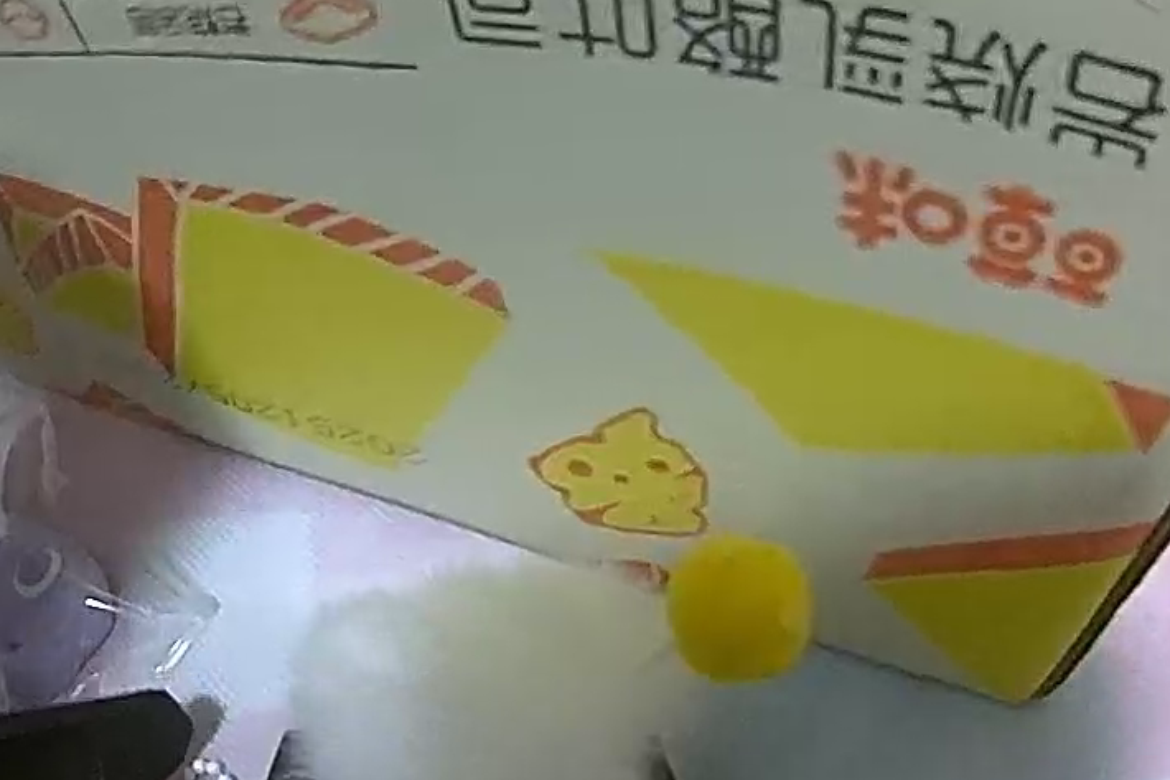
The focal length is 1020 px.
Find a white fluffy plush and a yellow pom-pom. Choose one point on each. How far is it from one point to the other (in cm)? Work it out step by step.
White fluffy plush: at (478, 723), depth ≈ 9.4 cm
Yellow pom-pom: at (735, 596), depth ≈ 10.1 cm
Difference in the image plane ≈ 2.9 cm
Depth difference = 10.1 - 9.4 = 0.7 cm
Straight-line distance = √(difference in the image plane² + depth difference²) = √(2.9² + 0.7²) = 3.0 cm
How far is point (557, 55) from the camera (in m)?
0.07
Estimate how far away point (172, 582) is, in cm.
17.1
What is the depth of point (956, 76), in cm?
6.0
